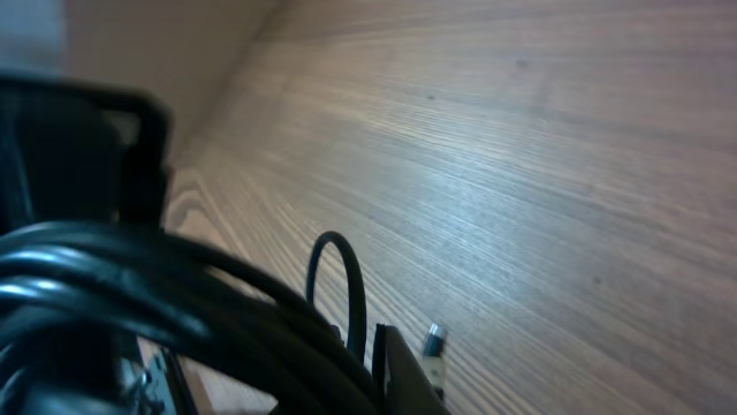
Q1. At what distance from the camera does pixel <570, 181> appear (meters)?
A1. 0.249 meters

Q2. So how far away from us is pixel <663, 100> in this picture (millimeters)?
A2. 233 millimeters

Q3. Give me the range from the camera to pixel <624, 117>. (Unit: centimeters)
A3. 24.4 centimeters

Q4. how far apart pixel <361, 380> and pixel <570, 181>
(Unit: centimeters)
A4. 23.2 centimeters

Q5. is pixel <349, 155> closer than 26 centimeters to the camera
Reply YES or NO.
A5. NO

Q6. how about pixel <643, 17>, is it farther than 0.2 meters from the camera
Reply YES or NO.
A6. YES

